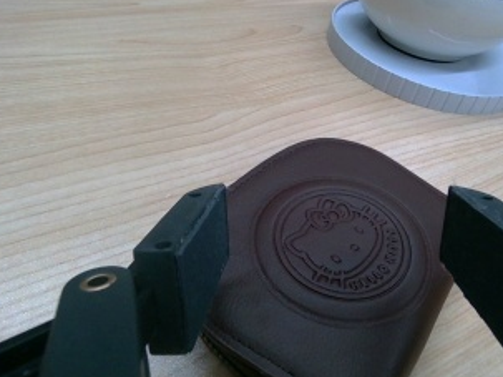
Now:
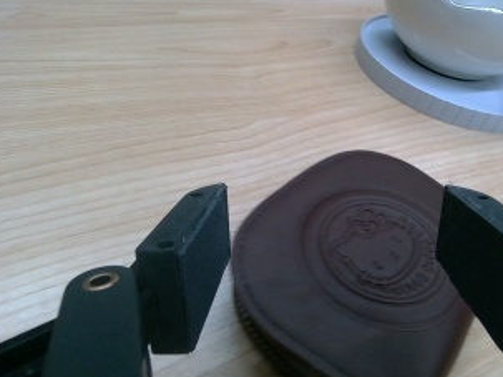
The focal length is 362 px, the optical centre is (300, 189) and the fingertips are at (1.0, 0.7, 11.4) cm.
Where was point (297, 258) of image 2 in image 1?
[250, 255]
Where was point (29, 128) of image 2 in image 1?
out of view
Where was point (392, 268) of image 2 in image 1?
[351, 261]
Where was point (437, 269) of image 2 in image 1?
[400, 260]
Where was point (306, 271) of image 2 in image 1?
[258, 269]
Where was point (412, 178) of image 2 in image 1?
[379, 165]
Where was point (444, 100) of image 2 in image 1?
[418, 83]
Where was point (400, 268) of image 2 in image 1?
[360, 260]
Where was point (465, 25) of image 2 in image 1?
[437, 4]
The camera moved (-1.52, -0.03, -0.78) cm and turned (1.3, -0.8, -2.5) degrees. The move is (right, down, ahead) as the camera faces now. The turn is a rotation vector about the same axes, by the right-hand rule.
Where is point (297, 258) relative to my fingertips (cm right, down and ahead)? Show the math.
Same point in image 1: (250, 255)
Lens distortion: small
Without the rotation = (250, 255) rotated by (-1.3, 0.8, 2.5) degrees = (252, 261)
Parallax in x = 252 - 297 = -45 px
Pixels from centre = 252 - 300 = -48 px
Depth = (focal length · move right - pixels from centre · move ahead) / parallax = (362 · (-1.52) - (-48) · (-0.78)) / (-45) = (-550.24 - 37.44) / (-45) = -587.68 / (-45) = 13.1 cm
Right of the camera = (x - centre x) · depth / focal length = (297 - 300) · 13.1 / 362 = -0.1 cm
Down from the camera = (y - centre y) · depth / focal length = (258 - 189) · 13.1 / 362 = 2.5 cm
From the fingertips = (right, down, depth) - fingertips = (-0.1, 2.5, 13.1) - (1.0, 0.7, 11.4) = (-1.1, 1.8, 1.7) cm
Would closing now pinch that exact spot? no
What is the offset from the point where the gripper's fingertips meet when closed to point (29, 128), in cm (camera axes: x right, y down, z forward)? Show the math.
Same point in image 1: out of view, so can't triangulate
Depth by eye ≈ 18.1 cm
Right of the camera ≈ -13.8 cm
Down from the camera ≈ -3.1 cm
From the fingertips = (right, down, depth) - fingertips = (-13.8, -3.1, 18.1) - (1.0, 0.7, 11.4) = (-14.8, -3.8, 6.7) cm
Would closing now pinch that exact spot? no
